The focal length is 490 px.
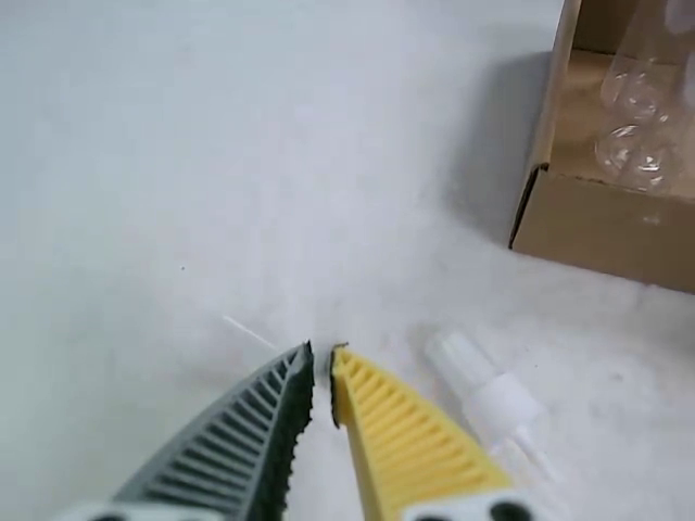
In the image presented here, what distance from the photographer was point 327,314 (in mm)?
207

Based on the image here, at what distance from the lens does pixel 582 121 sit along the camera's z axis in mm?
258

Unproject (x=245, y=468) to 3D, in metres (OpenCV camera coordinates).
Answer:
(-0.018, 0.036, 0.087)

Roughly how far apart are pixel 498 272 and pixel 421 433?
0.413 feet

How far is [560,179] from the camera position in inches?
7.01

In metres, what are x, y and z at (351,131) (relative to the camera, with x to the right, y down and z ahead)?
(0.002, -0.070, 0.262)

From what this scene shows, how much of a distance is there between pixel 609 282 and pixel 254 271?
153 millimetres

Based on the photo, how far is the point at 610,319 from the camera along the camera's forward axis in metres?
0.197

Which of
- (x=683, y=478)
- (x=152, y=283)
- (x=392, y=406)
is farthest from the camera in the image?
(x=152, y=283)

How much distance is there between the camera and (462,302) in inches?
8.10

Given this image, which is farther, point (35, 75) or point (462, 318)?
point (35, 75)

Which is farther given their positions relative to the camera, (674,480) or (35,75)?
(35,75)

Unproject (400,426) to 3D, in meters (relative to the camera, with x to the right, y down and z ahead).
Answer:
(0.011, 0.033, 0.100)

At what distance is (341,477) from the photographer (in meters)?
0.169

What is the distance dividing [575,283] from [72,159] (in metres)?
0.263

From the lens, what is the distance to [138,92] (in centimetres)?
29.2

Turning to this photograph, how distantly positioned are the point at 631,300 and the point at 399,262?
9.6 cm

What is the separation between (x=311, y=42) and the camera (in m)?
0.307

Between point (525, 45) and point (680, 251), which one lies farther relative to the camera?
point (525, 45)

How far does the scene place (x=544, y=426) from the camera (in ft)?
0.579

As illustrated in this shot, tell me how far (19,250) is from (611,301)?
270mm

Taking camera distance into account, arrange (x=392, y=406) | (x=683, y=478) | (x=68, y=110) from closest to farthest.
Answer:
(x=392, y=406), (x=683, y=478), (x=68, y=110)

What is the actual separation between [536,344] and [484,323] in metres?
0.021
